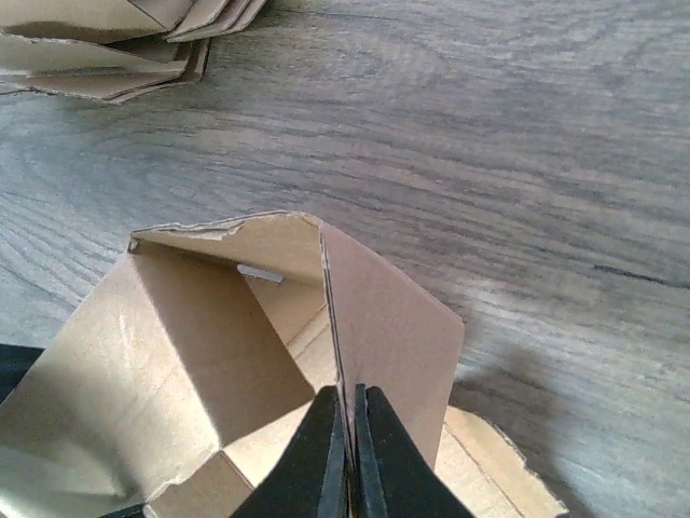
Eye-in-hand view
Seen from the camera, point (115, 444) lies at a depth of 0.120m.
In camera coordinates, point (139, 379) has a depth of 0.112m.
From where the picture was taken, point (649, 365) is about 0.156m away.
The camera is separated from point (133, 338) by 0.111m.
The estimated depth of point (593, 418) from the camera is 0.161m.
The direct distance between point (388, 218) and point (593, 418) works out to 0.119m.
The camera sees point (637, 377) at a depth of 0.157m.
